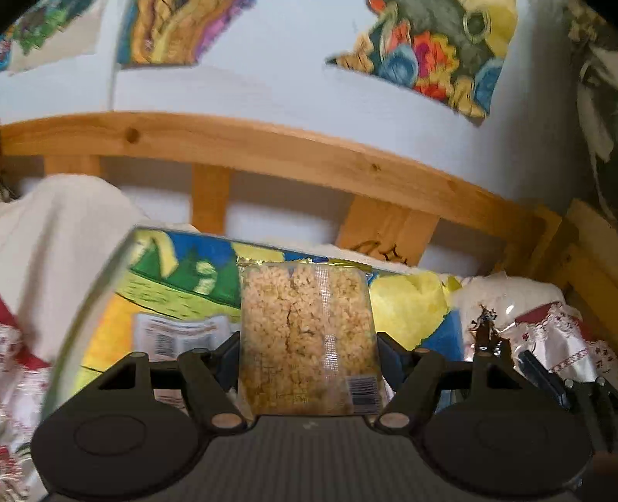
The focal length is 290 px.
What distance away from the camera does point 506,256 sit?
38.3cm

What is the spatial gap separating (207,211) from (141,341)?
0.579ft

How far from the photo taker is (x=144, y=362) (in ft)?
0.260

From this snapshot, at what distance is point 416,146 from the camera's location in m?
0.349

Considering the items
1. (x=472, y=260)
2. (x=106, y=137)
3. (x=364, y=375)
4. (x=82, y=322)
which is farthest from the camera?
(x=472, y=260)

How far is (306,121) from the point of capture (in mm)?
330

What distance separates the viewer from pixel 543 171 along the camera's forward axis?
0.350 meters

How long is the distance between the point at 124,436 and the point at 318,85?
1.224 feet

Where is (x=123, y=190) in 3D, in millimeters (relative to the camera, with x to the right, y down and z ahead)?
(-244, -101, 306)

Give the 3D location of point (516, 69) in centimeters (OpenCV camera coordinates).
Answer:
(30.5, -29.5, 26.1)

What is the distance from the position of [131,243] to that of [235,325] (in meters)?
0.154

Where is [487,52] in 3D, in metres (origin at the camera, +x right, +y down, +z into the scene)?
(0.247, -0.302, 0.255)

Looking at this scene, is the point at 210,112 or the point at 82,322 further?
the point at 210,112

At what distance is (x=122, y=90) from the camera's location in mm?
277

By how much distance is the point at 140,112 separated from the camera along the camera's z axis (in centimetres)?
25.1

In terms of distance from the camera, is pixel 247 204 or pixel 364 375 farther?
pixel 247 204

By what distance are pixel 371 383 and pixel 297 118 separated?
1.061ft

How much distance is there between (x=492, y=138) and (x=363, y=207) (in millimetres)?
244

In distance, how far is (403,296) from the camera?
28.9 centimetres

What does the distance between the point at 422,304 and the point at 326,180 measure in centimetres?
16.9

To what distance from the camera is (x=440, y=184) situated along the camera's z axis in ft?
1.012

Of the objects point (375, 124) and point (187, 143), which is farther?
point (375, 124)

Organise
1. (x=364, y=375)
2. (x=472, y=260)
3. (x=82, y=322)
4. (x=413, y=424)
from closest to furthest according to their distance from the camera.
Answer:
(x=413, y=424) → (x=364, y=375) → (x=82, y=322) → (x=472, y=260)
